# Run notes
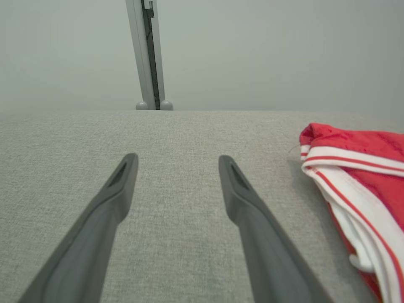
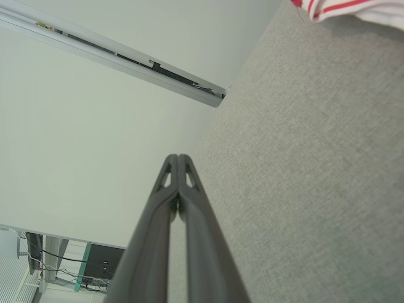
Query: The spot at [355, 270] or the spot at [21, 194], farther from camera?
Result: The more distant is the spot at [21, 194].
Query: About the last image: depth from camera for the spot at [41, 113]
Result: The spot at [41, 113] sits about 650 millimetres away.
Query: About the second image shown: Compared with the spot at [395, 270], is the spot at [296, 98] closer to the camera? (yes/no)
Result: No
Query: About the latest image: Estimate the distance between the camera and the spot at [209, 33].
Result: Roughly 578 millimetres.
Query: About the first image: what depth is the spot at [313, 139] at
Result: 193 millimetres from the camera.
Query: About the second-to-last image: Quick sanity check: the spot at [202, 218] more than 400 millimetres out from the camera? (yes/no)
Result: No
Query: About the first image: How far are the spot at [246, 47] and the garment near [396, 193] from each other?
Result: Close to 495 millimetres.
